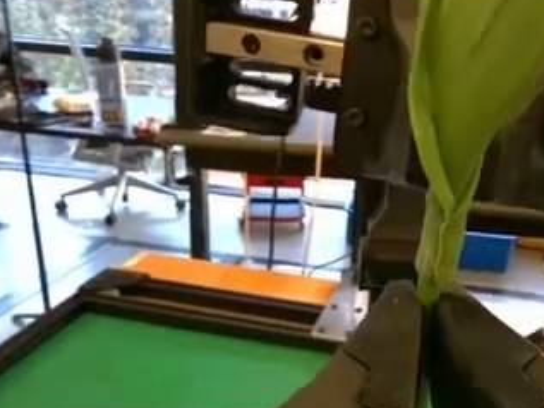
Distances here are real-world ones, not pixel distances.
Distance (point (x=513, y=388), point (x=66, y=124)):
2.16 meters
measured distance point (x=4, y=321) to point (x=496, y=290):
2.07 meters
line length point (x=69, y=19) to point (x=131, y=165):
0.97 meters
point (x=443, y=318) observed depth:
0.08 meters
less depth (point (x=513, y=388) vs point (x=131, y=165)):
point (x=513, y=388)
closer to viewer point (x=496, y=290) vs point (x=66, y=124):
point (x=66, y=124)
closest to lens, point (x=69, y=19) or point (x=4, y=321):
point (x=4, y=321)
